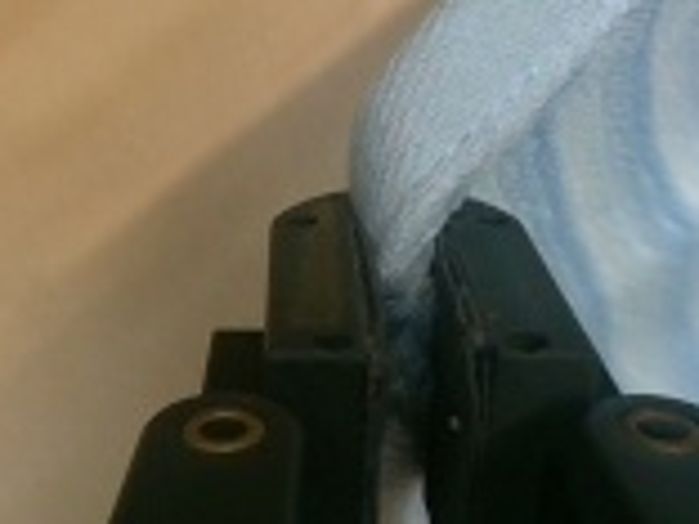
Quick one: the spot at pixel 566,481 or the spot at pixel 181,306, which is farther out from the camera?
The spot at pixel 181,306.
From the camera's point of view, is the spot at pixel 499,365 more than 5 cm away? (Y/N)
Y.
Could you check which is nearer to the camera, the spot at pixel 172,391 or the spot at pixel 266,454?
The spot at pixel 266,454.
Checking: how far is the spot at pixel 620,150 from my camera right now? No need to be exact.
20 cm.
